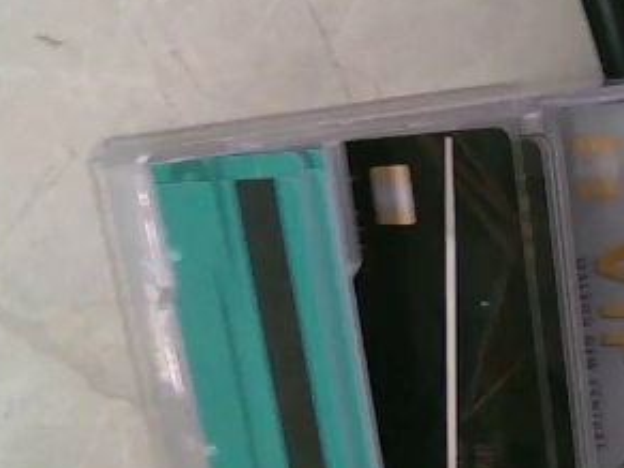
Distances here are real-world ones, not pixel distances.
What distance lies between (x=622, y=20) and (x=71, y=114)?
0.396 feet

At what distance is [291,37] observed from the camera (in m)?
0.189

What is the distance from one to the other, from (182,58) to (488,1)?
0.069 meters

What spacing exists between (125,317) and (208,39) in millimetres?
65

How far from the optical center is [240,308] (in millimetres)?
160

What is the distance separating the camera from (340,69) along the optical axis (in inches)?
7.47

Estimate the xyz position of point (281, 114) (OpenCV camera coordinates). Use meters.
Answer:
(-0.006, -0.026, 0.191)

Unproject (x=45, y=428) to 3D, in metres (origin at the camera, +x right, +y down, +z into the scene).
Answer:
(-0.060, 0.045, 0.202)

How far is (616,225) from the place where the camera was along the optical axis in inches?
5.56

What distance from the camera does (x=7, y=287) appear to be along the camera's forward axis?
19.7 cm

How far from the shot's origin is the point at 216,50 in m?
0.189

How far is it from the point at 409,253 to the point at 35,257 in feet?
0.302

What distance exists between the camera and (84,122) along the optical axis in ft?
0.628

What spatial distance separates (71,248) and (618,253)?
119 mm

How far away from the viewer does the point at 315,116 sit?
0.621ft

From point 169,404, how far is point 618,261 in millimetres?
110

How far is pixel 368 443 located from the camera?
14.8 centimetres

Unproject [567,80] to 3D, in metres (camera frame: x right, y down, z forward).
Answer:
(0.059, -0.036, 0.190)
